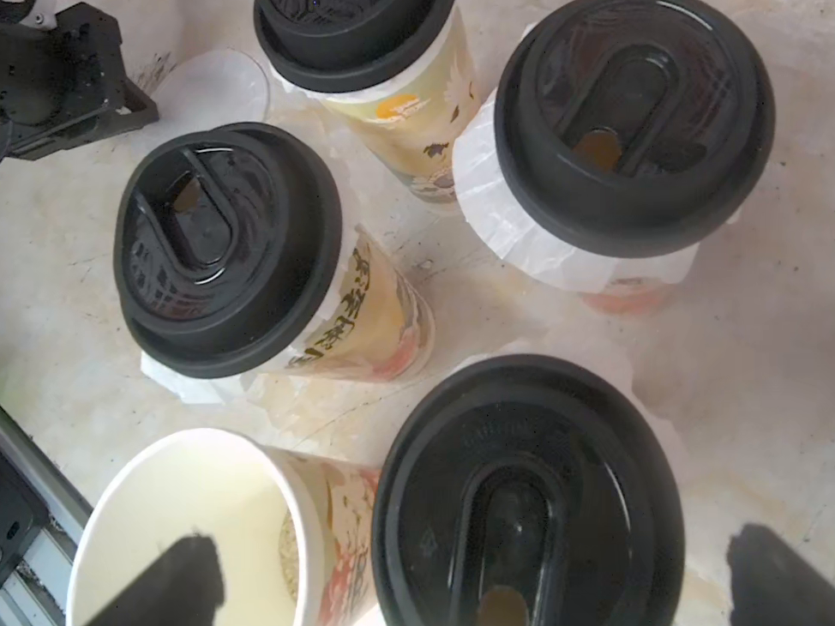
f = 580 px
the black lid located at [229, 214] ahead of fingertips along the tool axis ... 12.3 centimetres
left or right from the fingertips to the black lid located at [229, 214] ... left
